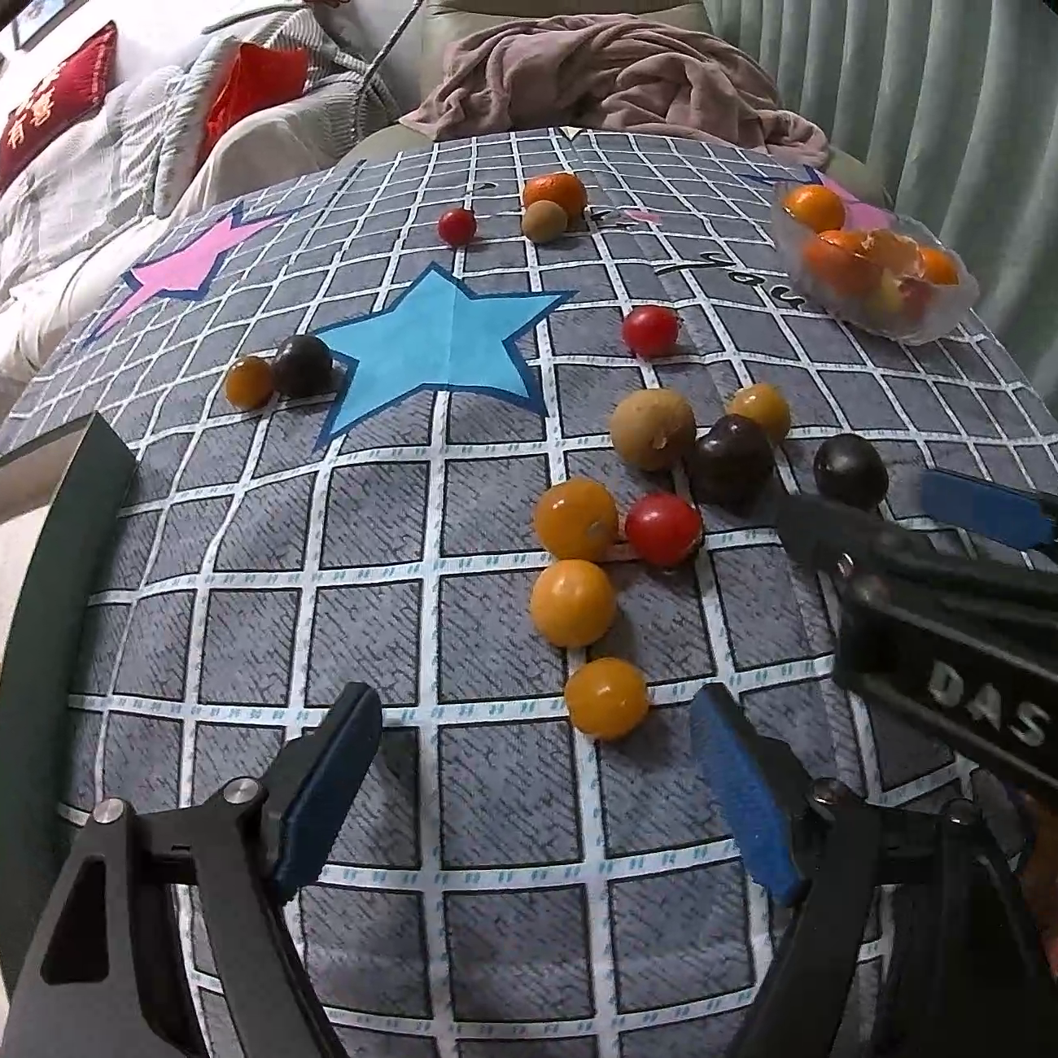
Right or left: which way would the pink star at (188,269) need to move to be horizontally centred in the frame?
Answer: right
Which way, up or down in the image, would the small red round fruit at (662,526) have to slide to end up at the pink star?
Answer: up
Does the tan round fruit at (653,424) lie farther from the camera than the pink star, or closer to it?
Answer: closer
